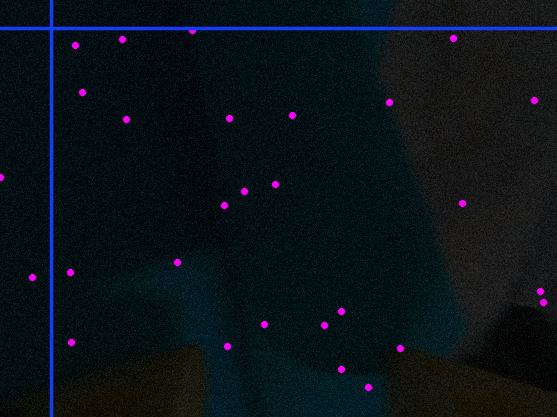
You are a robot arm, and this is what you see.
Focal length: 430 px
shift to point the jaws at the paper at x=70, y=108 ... left 3.2 centimetres, then up 5.8 centimetres
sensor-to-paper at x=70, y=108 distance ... 6.0 centimetres
